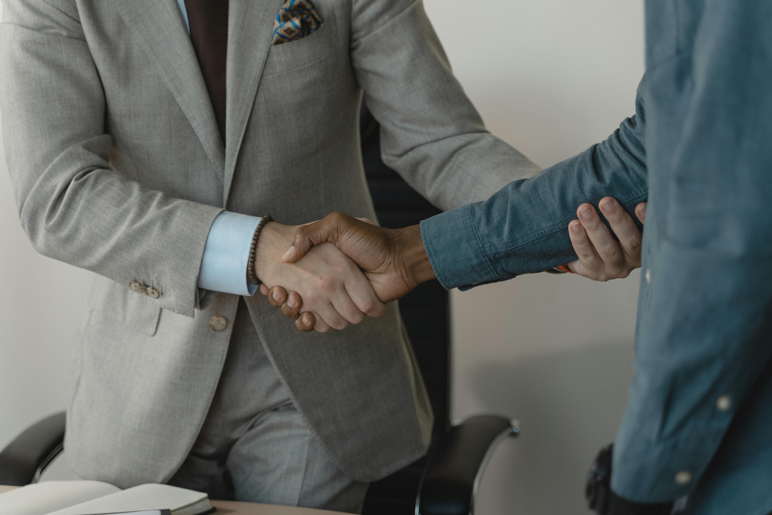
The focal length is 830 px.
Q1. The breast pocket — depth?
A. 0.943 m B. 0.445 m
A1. A.

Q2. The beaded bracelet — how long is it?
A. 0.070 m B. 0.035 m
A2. A.

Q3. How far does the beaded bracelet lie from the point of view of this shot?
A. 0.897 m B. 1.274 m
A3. A.

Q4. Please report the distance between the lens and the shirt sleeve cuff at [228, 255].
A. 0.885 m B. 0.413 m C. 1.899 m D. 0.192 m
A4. A.

